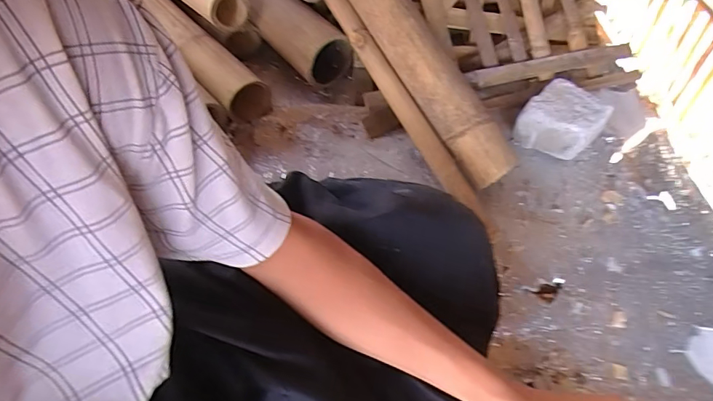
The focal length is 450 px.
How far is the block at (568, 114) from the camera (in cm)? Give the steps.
Opposite edges: (527, 102), (596, 138)
Real size ≈ 13.9 cm
Size in pixels = sqrt((596 - 527)^2 + (138 - 102)^2) = 78 px
Depth = focal length * real size / size in pixels = 450 * 13.9 / 78 = 80.2 cm
